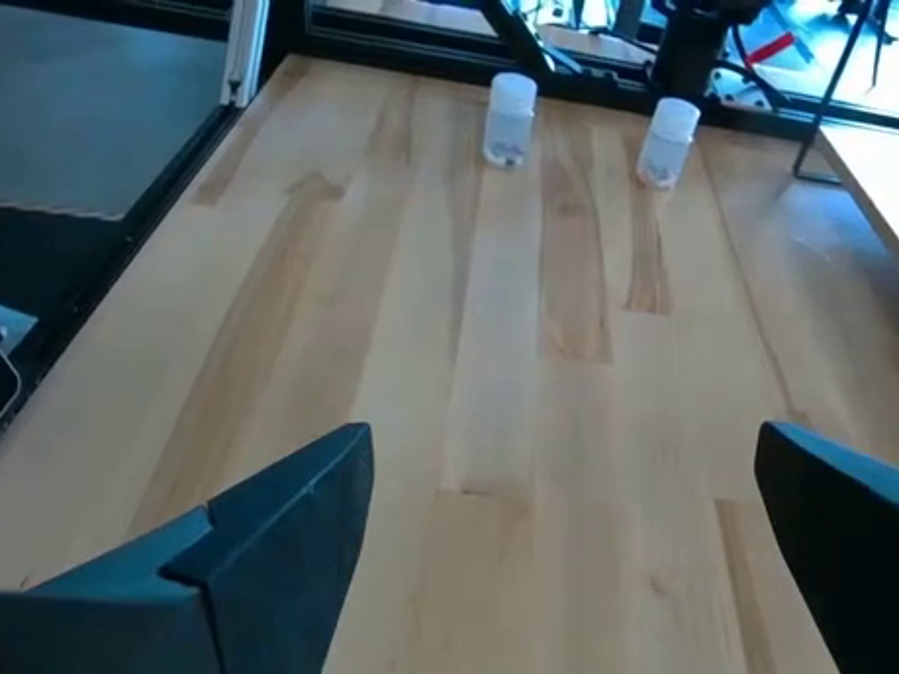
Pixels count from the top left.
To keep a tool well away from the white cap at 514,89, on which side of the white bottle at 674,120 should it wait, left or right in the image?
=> right
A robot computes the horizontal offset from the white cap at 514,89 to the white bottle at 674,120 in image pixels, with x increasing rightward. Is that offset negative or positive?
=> positive
